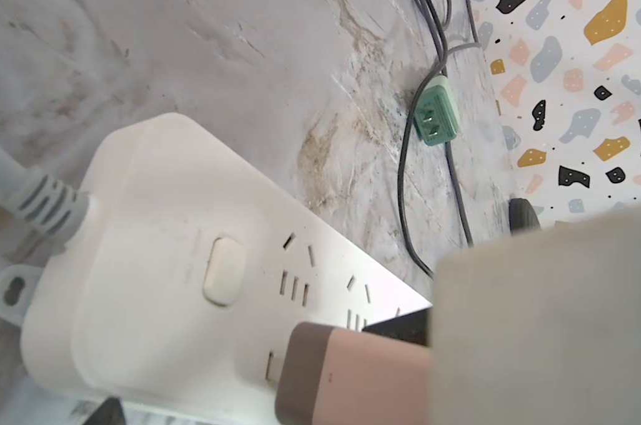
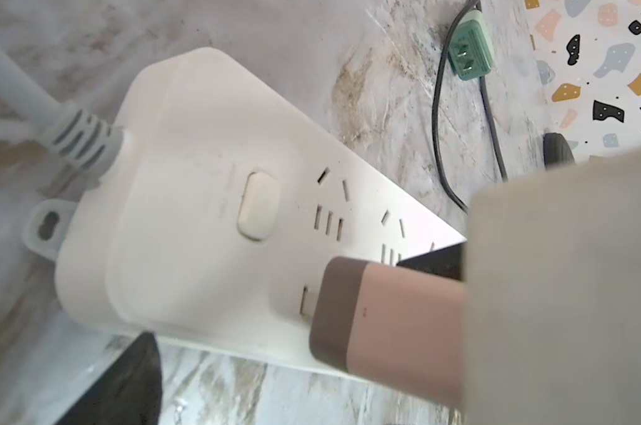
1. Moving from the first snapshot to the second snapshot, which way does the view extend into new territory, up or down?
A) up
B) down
B
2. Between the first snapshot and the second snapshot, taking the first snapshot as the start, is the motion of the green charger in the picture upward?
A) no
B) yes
B
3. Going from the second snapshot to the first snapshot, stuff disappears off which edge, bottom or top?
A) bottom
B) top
A
